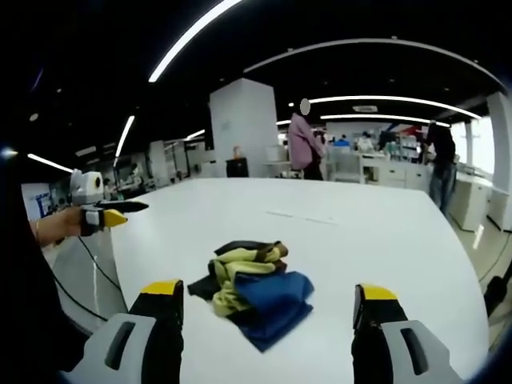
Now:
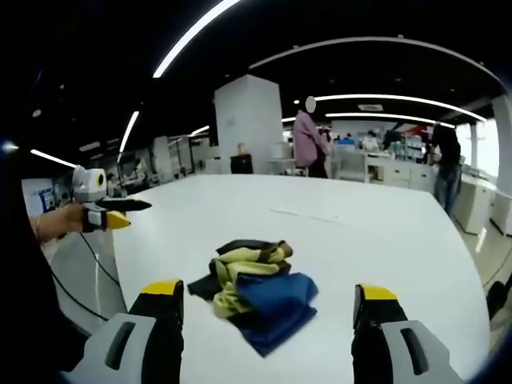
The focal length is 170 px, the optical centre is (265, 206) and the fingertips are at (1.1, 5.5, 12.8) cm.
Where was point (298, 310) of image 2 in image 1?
[294, 307]
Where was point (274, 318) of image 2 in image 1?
[271, 315]
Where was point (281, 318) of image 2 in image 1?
[278, 314]
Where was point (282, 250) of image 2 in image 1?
[278, 249]
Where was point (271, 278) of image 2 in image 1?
[268, 276]
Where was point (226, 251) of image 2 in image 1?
[224, 252]
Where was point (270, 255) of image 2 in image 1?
[267, 255]
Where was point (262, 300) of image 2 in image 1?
[259, 298]
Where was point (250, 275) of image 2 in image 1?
[248, 274]
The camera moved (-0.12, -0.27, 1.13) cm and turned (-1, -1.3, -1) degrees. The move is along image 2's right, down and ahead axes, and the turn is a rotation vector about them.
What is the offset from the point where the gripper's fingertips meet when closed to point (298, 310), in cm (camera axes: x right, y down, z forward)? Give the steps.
In image 1: (294, 307)
Lens distortion: too large to triangulate
Depth by eye: about 20.9 cm
Right of the camera: about 4.7 cm
Down from the camera: about 15.1 cm
Offset = (right, down, depth) - fingertips = (4.7, 15.1, 20.9) - (1.1, 5.5, 12.8) = (3.6, 9.6, 8.1) cm
Would closing now pinch that exact spot? no
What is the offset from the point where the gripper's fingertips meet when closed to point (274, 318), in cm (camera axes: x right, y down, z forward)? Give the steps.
In image 1: (271, 315)
Lens distortion: too large to triangulate
Depth by eye: about 19.5 cm
Right of the camera: about 1.1 cm
Down from the camera: about 15.3 cm
Offset = (right, down, depth) - fingertips = (1.1, 15.3, 19.5) - (1.1, 5.5, 12.8) = (0.0, 9.8, 6.7) cm
Would closing now pinch that exact spot? no
